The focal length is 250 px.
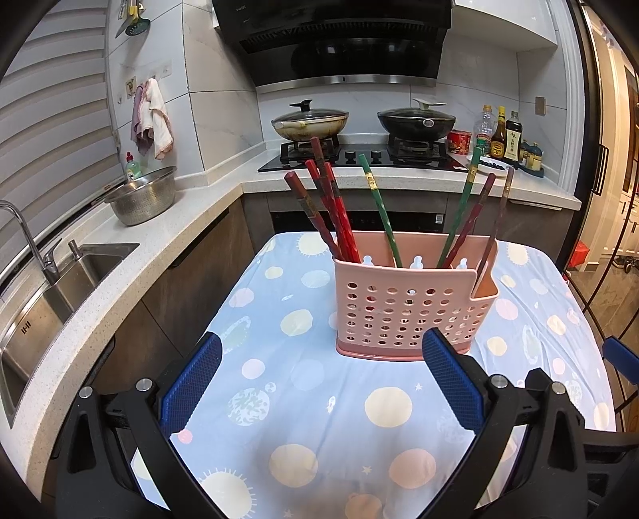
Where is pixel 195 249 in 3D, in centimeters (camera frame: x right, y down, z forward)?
(-31.6, -2.5, 56.7)

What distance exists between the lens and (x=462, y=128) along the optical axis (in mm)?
983

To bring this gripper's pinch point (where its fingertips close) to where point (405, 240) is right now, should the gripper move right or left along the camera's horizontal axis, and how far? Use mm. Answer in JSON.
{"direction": "right", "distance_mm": 93}

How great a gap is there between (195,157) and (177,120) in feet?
0.52

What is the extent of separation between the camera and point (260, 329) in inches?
13.22

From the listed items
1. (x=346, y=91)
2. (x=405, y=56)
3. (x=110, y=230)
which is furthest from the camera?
(x=346, y=91)

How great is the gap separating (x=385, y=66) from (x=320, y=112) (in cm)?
41.7

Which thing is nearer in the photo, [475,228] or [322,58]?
[475,228]

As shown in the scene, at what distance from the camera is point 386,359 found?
280 mm

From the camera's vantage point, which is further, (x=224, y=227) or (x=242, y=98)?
(x=242, y=98)

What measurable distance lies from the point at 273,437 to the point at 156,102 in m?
0.97

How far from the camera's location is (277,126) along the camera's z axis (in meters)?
0.84

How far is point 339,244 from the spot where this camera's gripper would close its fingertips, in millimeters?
134

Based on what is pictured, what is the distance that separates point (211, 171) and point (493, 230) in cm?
86.1

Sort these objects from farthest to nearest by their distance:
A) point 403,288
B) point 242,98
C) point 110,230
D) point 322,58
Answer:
point 242,98, point 322,58, point 110,230, point 403,288

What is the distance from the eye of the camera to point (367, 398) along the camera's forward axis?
242mm

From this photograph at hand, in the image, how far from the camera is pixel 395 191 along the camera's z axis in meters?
0.70

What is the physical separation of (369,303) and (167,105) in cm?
91.1

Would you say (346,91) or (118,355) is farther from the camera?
(346,91)

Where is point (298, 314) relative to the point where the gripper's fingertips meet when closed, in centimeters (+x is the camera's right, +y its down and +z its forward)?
(-3.1, 4.7, 22.5)

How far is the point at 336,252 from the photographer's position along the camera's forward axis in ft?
0.70

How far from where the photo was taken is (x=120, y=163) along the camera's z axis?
755mm

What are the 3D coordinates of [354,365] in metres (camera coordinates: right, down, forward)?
(0.042, 0.130, 0.281)

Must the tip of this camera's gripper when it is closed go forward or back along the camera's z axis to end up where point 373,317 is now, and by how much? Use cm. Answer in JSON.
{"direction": "forward", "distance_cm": 11.9}

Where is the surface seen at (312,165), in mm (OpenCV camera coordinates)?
(-7, -90, 225)

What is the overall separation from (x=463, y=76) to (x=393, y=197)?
2.906ft

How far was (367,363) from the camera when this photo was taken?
28.2cm
